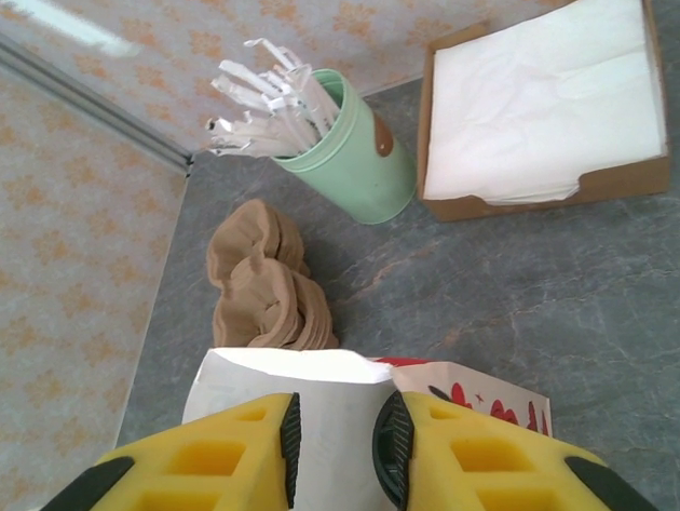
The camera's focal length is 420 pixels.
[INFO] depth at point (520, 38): 43.6 cm
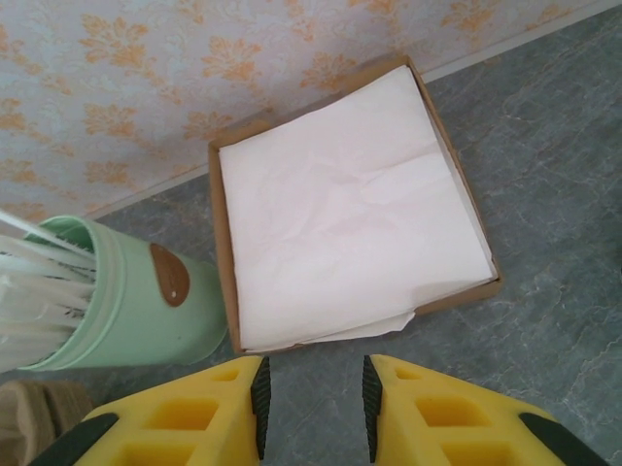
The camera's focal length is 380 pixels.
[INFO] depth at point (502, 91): 34.4 cm
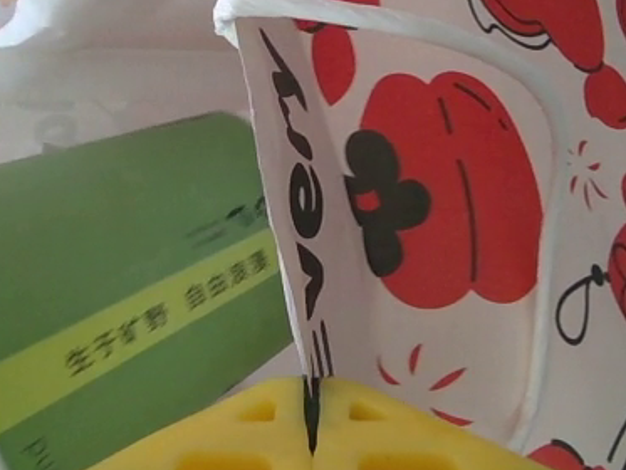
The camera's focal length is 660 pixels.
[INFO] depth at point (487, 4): 15.5 cm
